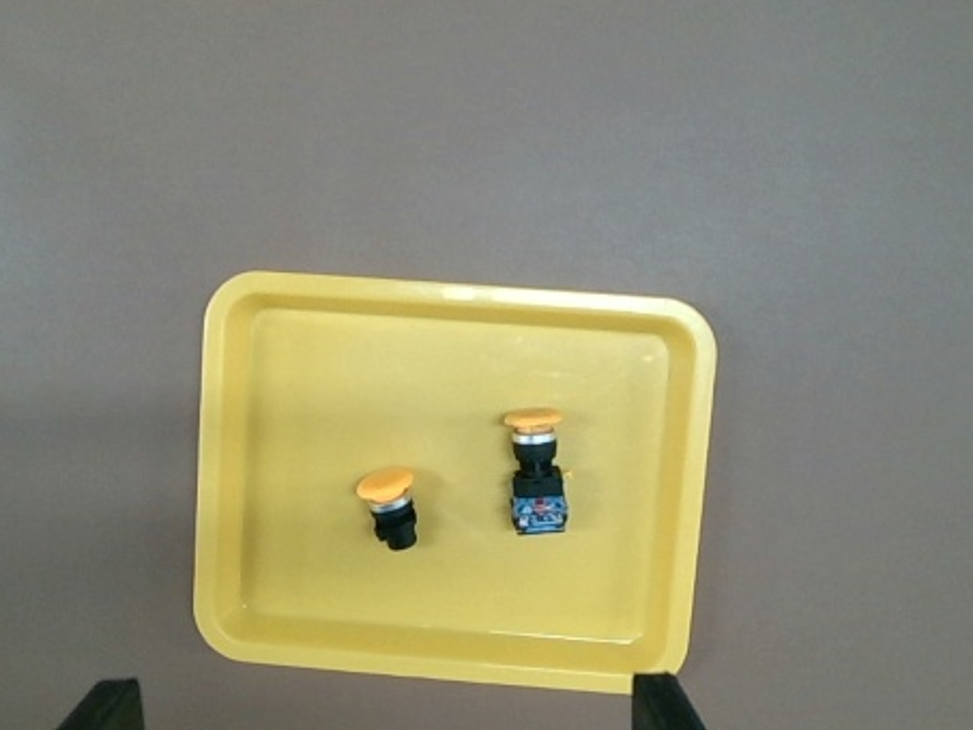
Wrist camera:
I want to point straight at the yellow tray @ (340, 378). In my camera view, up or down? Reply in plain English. Up, in its own frame.
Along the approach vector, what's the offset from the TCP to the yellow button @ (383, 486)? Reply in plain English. About 37.9 centimetres, forward only.
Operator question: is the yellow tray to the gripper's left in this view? Yes
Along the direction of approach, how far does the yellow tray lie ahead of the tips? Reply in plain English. Around 41.3 centimetres to go.
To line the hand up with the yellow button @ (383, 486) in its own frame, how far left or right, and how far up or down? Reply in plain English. Move 2.5 centimetres left and 4.9 centimetres down.
